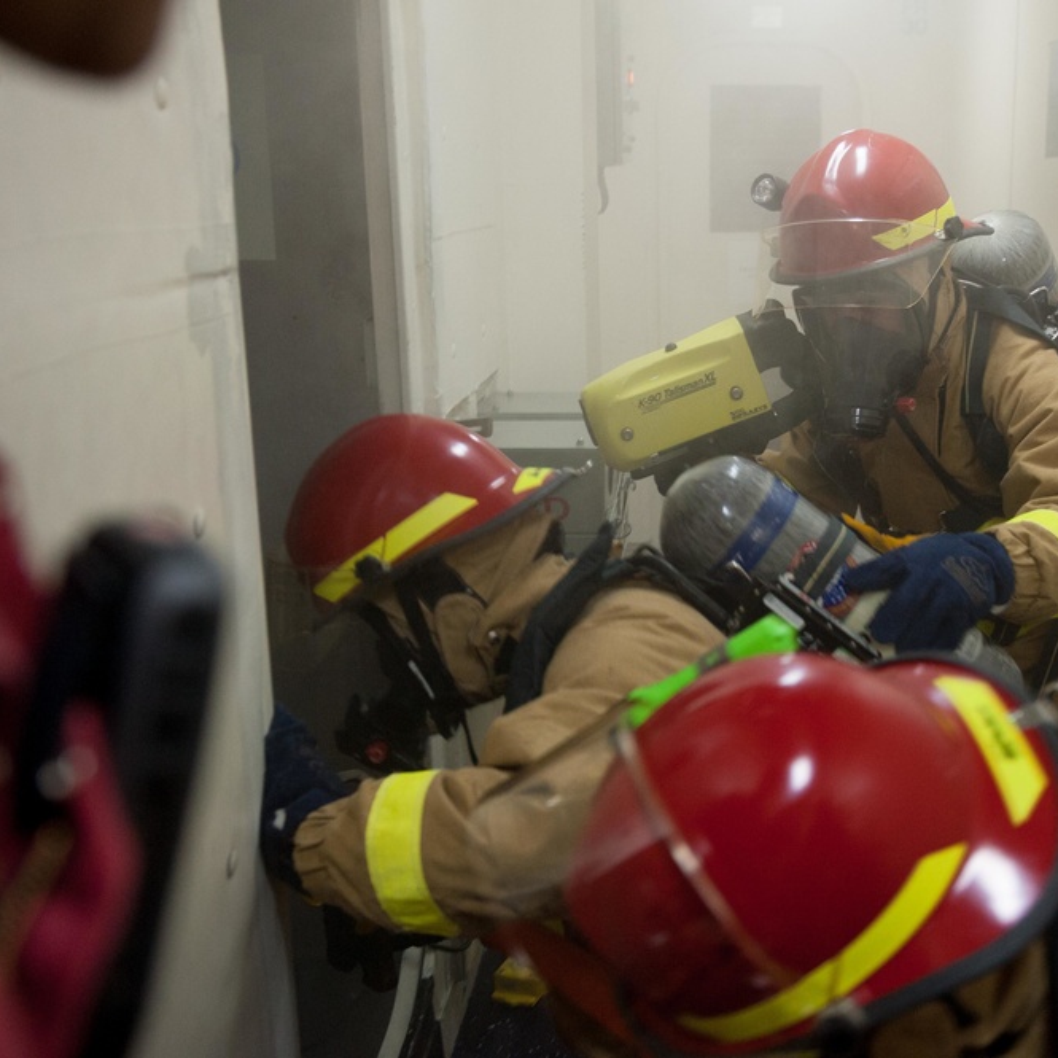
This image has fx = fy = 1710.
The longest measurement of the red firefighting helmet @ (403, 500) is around 1.2 feet.
